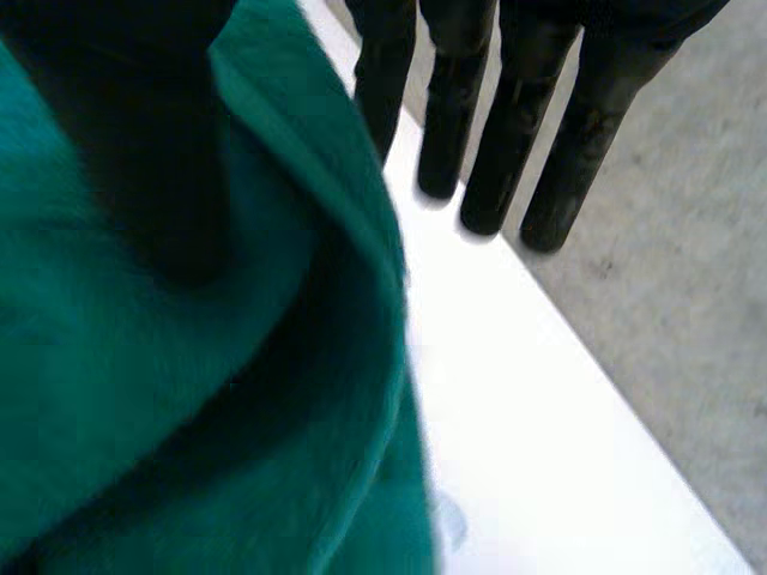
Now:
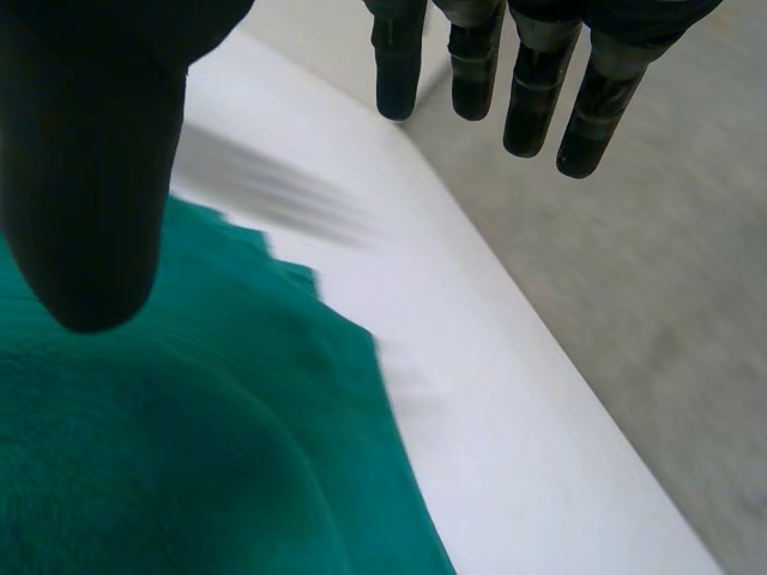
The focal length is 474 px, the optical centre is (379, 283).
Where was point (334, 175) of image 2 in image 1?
out of view
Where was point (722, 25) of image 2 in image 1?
out of view
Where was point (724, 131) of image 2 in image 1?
out of view
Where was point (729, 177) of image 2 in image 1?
out of view
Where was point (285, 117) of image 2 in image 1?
out of view
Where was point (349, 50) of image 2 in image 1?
out of view
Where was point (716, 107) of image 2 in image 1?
out of view
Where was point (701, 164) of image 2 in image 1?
out of view
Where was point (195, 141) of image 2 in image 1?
out of view
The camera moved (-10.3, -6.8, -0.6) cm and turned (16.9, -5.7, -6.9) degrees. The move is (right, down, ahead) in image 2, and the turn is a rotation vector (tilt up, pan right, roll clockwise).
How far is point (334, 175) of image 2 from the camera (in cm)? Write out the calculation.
In image 1: out of view, so can't triangulate
Depth by eye ≈ 51.1 cm
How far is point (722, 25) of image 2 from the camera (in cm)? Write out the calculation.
In image 1: out of view, so can't triangulate
Depth by eye ≈ 58.2 cm
